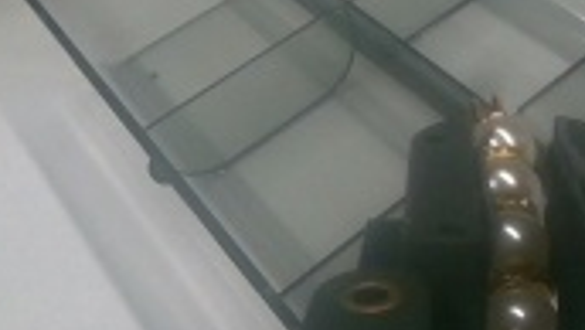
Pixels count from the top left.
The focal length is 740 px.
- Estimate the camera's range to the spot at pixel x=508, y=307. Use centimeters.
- About 8.7 centimetres from the camera.
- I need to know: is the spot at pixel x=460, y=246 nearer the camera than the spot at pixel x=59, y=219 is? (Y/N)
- Y
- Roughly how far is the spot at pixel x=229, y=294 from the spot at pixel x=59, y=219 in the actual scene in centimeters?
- Around 5.5 centimetres, point to point.
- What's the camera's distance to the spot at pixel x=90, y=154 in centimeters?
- 21.6 centimetres, roughly.
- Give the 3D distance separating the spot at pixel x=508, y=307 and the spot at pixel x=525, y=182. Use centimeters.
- About 1.9 centimetres, straight-line.
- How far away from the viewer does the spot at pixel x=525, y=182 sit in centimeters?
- Somewhere near 9.7 centimetres.
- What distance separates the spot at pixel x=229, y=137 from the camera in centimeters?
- I'd say 20.1 centimetres.
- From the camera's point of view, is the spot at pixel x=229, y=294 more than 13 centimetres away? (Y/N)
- Y
